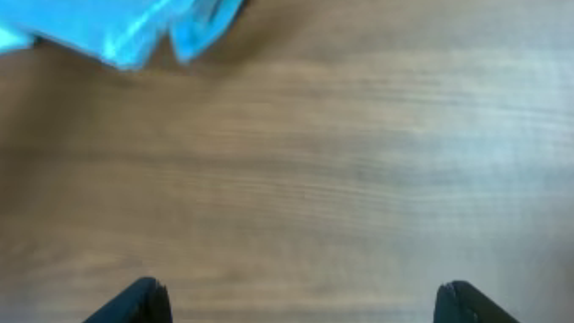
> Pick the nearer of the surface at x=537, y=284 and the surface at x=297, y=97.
In the comparison between the surface at x=537, y=284 and the surface at x=297, y=97, the closer to the camera is the surface at x=537, y=284.
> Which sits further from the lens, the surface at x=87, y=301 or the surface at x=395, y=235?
Comparing the surface at x=395, y=235 with the surface at x=87, y=301, the object at greater depth is the surface at x=87, y=301.
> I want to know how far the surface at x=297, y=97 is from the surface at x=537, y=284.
Between the surface at x=297, y=97 and the surface at x=537, y=284, the distance is 20.2 cm.
